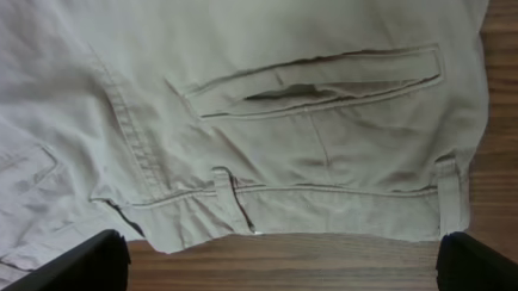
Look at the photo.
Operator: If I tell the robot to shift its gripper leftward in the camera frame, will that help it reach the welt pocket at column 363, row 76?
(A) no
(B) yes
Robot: (A) no
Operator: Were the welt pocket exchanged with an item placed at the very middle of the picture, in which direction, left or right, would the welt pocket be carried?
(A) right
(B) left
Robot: (B) left
